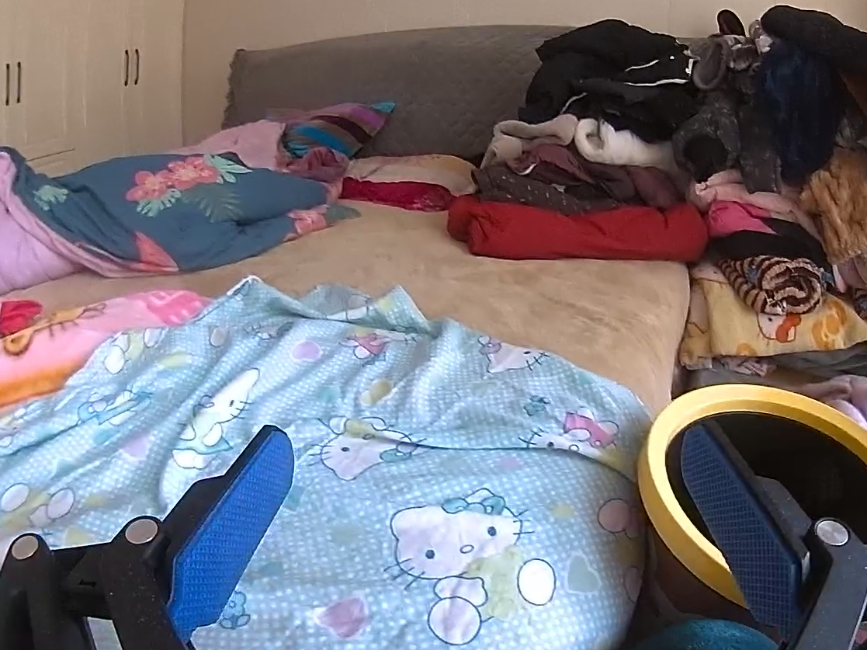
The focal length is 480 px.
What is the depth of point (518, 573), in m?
0.268
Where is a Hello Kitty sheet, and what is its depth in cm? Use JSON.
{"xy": [449, 556], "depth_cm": 27.7}
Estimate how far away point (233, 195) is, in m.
0.901
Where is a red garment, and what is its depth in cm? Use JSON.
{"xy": [492, 227], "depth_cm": 92.9}
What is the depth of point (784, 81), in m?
0.769
